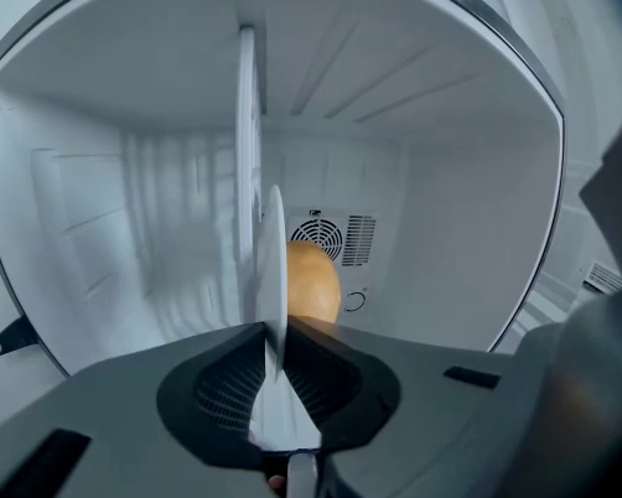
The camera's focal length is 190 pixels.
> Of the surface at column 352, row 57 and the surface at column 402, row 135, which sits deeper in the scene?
the surface at column 402, row 135
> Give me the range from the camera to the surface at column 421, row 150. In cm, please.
22.8 centimeters
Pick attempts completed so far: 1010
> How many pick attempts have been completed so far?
So far, 1010 pick attempts have been completed.
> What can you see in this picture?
Gripper, white plate-like disc, rounded orange object, white compartment, vents
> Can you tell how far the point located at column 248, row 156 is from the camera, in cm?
7.0 centimeters
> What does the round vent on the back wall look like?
It has a dark pattern of curved slots arranged in rings.
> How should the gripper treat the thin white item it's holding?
Grip it gently and keep it steady
